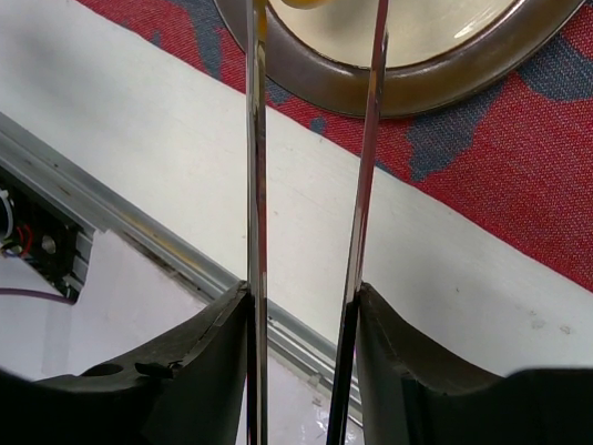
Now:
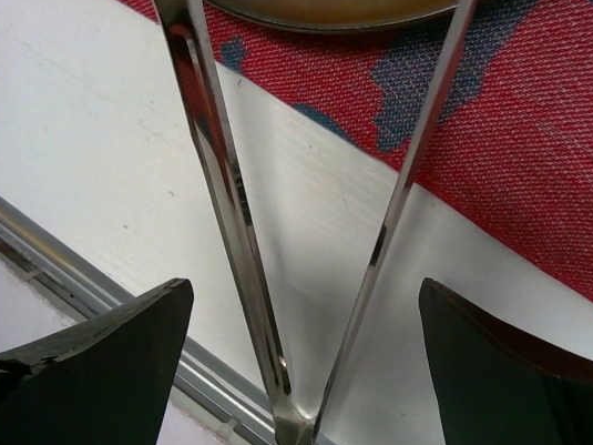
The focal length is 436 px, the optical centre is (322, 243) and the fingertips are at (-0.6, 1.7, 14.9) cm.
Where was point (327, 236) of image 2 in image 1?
[382, 237]
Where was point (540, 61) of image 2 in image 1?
[506, 125]
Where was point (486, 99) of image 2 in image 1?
[476, 148]
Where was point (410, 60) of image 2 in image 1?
[428, 126]
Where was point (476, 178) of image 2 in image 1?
[473, 196]
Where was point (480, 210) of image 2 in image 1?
[478, 216]
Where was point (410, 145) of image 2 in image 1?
[431, 178]
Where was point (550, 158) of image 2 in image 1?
[518, 182]
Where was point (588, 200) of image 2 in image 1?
[543, 207]
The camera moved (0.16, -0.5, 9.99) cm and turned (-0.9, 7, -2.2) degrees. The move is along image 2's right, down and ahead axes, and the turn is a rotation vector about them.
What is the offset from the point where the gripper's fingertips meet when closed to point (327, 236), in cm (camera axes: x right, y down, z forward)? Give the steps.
Match in image 1: (382, 237)
Lens distortion: small
With the camera's turn undone = (382, 237) rotated by (0.9, -7, 2.2) degrees = (329, 231)
Parallax in y = 231 - 236 = -5 px, too small to triangulate
Depth by eye ≈ 19.0 cm
Right of the camera = (x - centre x) * depth / focal length = (327 - 322) * 19.0 / 436 = 0.2 cm
Down from the camera = (y - centre y) * depth / focal length = (236 - 243) * 19.0 / 436 = -0.3 cm
Offset = (right, down, depth) - fingertips = (0.2, -0.3, 19.0) - (-0.6, 1.7, 14.9) = (0.8, -2.0, 4.1) cm
Between the fingers? no
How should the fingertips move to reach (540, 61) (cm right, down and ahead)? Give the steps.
Match in image 1: (506, 125)
Lens distortion: small
With the camera's turn undone = (506, 125) rotated by (0.9, -7, 2.2) degrees = (451, 129)
Parallax in x = 451 - 540 = -89 px
Pixels from centre = 451 - 322 = 129 px
Depth = (focal length * move right - pixels from centre * move ahead) / parallax = (436 * 0.16 - 129 * 9.99) / (-89) = (69.76 - 1288.71) / (-89) = -1218.95 / (-89) = 13.7 cm
Right of the camera = (x - centre x) * depth / focal length = (540 - 322) * 13.7 / 436 = 6.8 cm
Down from the camera = (y - centre y) * depth / focal length = (61 - 243) * 13.7 / 436 = -5.7 cm
Offset = (right, down, depth) - fingertips = (6.8, -5.7, 13.7) - (-0.6, 1.7, 14.9) = (7.4, -7.4, -1.2) cm
Between the fingers? no
